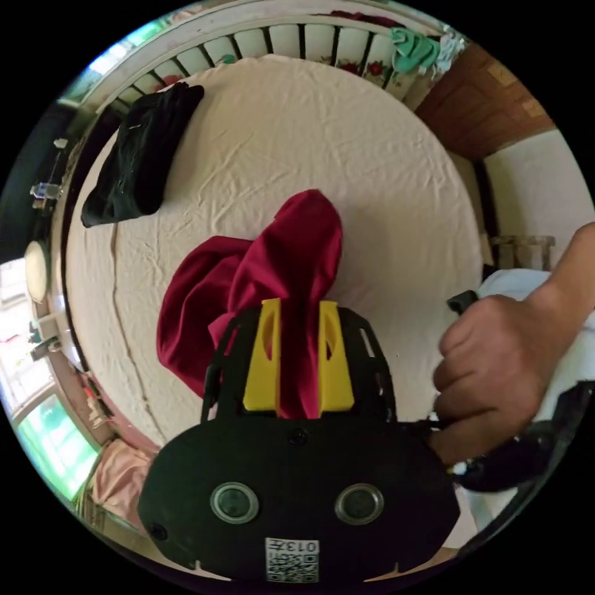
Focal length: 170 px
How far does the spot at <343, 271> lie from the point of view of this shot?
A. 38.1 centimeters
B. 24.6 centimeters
B
